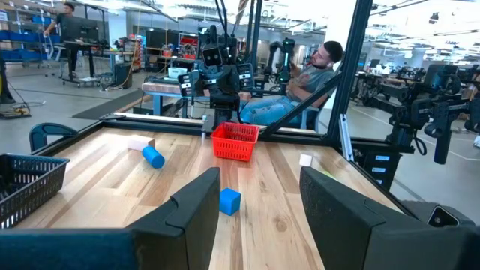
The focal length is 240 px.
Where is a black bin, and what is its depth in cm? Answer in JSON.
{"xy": [34, 187], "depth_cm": 33.8}
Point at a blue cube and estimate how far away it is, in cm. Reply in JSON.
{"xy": [230, 196], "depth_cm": 40.2}
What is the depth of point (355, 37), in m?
0.67
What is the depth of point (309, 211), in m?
0.10
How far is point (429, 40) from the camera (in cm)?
366.8
